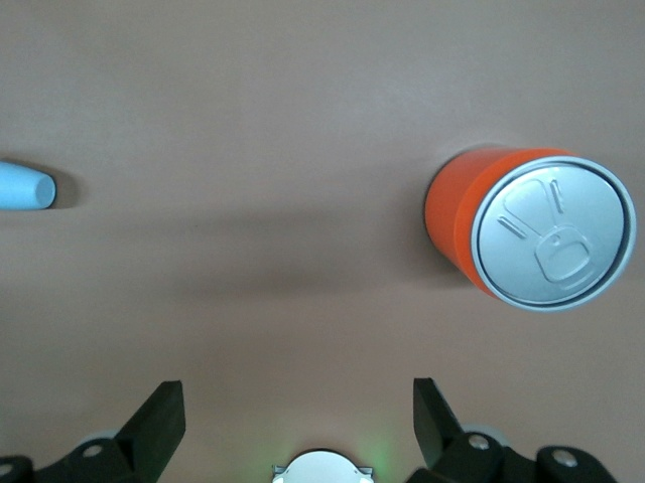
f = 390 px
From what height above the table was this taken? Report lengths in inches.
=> 23.8 in
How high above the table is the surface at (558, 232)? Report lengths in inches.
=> 8.0 in
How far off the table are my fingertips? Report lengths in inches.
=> 18.1 in
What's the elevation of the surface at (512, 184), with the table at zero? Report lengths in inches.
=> 7.9 in
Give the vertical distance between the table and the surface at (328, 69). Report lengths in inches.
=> 0.0 in
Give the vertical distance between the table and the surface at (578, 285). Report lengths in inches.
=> 7.8 in
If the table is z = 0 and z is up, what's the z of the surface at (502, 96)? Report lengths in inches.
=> 0.0 in
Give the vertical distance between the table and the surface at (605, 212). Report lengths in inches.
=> 7.9 in
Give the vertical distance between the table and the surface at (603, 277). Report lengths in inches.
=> 7.8 in
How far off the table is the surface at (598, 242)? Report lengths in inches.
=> 7.9 in
